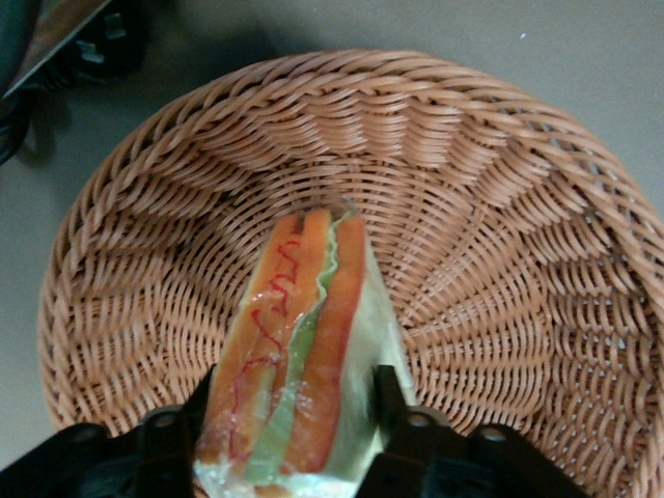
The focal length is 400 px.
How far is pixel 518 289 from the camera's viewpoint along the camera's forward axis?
20.6cm

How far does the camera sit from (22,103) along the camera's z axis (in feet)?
0.66

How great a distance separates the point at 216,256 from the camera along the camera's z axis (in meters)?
0.21

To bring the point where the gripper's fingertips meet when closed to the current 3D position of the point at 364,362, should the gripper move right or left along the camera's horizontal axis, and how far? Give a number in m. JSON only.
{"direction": "right", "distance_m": 0.023}

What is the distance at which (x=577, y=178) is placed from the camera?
0.15 metres

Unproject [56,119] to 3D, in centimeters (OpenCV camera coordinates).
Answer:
(-15.0, -7.3, 21.6)

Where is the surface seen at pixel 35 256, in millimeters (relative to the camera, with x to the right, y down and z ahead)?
(-177, 1, 237)

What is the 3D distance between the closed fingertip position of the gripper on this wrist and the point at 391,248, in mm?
80

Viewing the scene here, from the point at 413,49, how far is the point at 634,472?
219 mm

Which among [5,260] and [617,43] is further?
[5,260]

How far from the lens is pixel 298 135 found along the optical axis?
17.9 cm

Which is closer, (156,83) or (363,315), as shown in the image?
(363,315)

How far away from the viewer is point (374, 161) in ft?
0.65

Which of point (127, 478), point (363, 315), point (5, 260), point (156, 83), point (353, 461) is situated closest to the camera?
point (127, 478)

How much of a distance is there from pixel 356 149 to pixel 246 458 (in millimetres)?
138

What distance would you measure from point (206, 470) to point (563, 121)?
0.17 m

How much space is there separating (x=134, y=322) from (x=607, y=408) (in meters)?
0.24

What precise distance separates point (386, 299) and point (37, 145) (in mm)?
207

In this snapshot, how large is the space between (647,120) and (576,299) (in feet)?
0.31

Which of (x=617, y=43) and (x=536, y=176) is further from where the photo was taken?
(x=617, y=43)

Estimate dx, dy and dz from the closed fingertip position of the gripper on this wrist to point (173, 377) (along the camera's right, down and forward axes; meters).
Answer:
(-0.081, 0.019, 0.069)

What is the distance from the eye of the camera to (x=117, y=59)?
186 millimetres

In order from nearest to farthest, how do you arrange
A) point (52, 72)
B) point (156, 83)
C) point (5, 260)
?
point (52, 72), point (156, 83), point (5, 260)

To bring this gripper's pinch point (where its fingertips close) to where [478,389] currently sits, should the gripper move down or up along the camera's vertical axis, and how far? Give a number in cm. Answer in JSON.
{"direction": "down", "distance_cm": 2.0}

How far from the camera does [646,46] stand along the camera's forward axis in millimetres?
187

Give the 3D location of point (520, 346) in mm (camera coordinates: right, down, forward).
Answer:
(98, 48, 212)

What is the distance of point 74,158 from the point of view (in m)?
0.22
